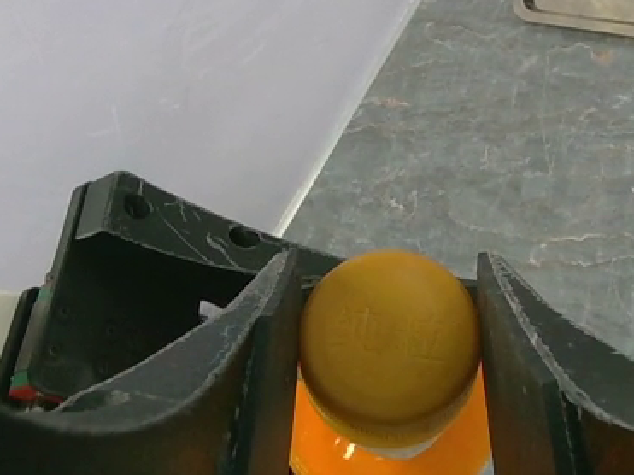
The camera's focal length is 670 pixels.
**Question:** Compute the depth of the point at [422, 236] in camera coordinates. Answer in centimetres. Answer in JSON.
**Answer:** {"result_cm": 63.9}

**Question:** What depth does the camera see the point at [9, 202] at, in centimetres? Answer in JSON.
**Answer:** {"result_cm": 67.6}

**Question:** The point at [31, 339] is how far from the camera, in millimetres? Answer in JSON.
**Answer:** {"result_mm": 180}

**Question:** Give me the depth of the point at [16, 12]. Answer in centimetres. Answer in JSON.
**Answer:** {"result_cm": 61.0}

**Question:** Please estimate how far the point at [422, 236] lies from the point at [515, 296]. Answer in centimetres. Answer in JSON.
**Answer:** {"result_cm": 53.1}

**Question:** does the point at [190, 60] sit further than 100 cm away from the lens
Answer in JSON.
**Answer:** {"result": false}

